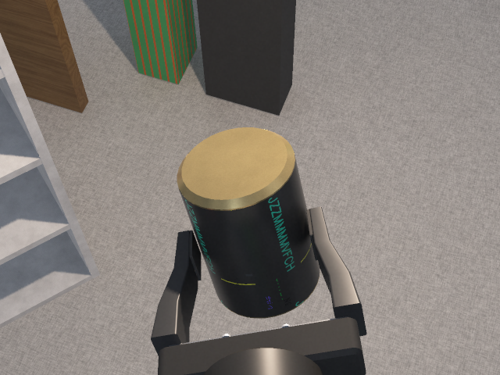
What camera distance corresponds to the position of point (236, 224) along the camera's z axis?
0.493 m

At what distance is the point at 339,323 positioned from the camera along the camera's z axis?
454mm

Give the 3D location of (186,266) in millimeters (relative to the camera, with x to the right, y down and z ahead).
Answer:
(-39, 49, 513)

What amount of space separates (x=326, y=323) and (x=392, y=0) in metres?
1.849

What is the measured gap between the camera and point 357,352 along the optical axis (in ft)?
1.449

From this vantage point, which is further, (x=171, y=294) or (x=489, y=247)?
(x=489, y=247)

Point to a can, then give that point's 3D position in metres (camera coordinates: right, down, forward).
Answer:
(250, 220), at (0.000, 0.020, 0.492)

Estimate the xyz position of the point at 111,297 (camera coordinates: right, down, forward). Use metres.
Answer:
(-0.295, 0.233, 1.778)

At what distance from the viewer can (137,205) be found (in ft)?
6.196

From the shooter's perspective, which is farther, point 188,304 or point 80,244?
point 80,244

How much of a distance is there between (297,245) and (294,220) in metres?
0.020

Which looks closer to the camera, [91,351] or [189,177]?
[189,177]

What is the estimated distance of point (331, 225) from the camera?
185.6cm

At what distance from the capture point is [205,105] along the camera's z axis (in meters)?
2.026

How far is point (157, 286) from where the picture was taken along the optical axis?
1.789m

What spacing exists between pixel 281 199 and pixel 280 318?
1283 millimetres

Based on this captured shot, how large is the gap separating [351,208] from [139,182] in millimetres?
486

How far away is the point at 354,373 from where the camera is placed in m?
0.452
